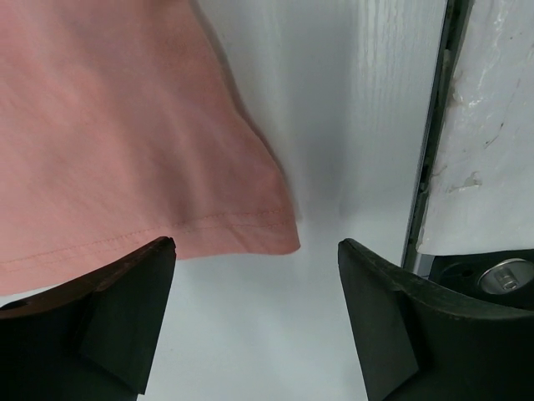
**What is the depth gap between the gripper fingertips and the pink cloth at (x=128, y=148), along the approach direction only, in millimetres?**
23 mm

**Relative to my fingertips, how far to the side is the pink cloth, in millimetres?**
53 mm left

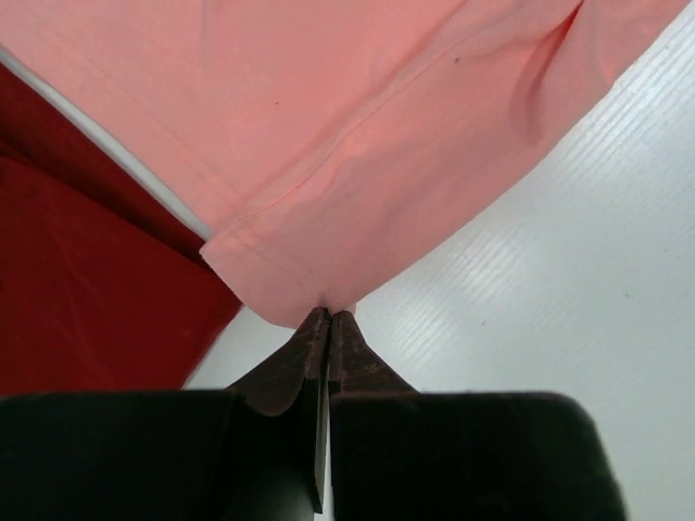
**What is the depth gap between the gripper fingertips and the pink cloth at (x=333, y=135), along the approach direction only, in millimetres?**
115 mm

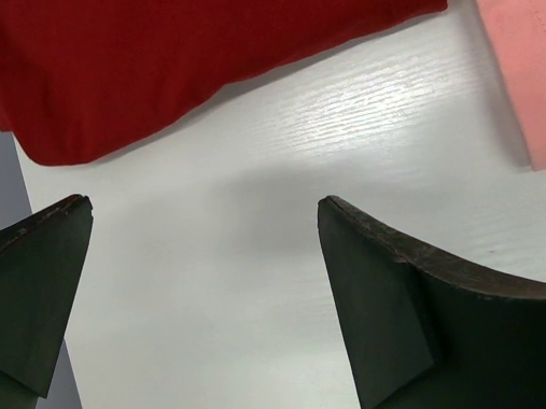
**What is the depth gap between the gripper fingertips and the dark red cloth t-shirt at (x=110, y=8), along the approach direction only, in millimetres?**
132 mm

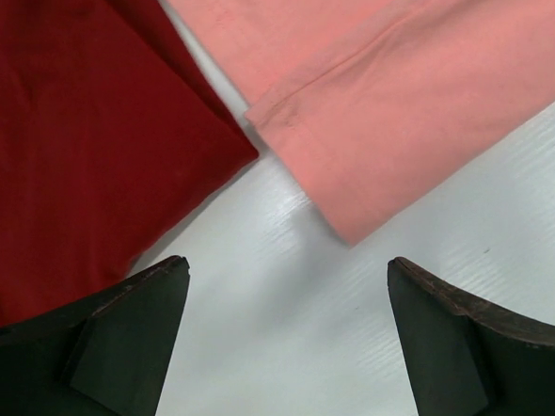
**What is the depth gap between the gripper fingertips and the dark red cloth t-shirt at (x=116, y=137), along the approach direction only, in millimetres?**
90 mm

